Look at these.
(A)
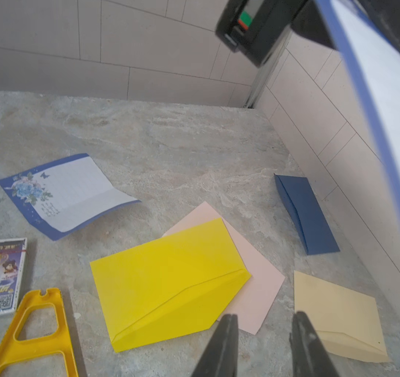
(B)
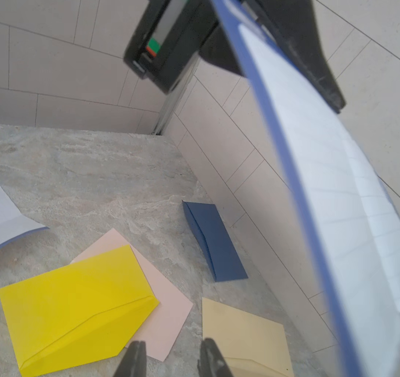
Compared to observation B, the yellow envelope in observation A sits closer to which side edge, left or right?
Right.
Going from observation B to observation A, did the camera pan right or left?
Left.
